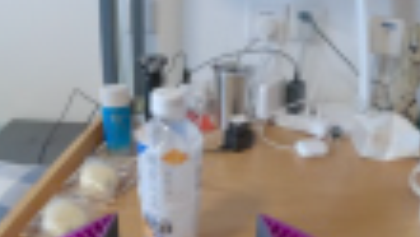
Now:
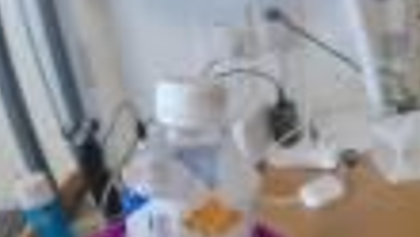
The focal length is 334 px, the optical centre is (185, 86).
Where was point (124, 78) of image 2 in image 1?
[181, 34]
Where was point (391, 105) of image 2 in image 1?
[374, 106]
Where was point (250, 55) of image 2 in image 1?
[280, 41]
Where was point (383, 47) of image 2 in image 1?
[380, 64]
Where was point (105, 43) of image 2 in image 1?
[173, 5]
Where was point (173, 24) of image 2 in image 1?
[230, 4]
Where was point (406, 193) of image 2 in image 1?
[368, 165]
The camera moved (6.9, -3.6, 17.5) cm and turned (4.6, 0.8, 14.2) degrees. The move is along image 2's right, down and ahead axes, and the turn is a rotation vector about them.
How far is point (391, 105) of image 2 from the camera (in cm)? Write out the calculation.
In image 1: (374, 106)
Lens distortion: too large to triangulate
Depth ≈ 48.8 cm
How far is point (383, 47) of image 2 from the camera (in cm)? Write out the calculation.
In image 1: (380, 64)
Lens distortion: too large to triangulate
Depth ≈ 51.3 cm
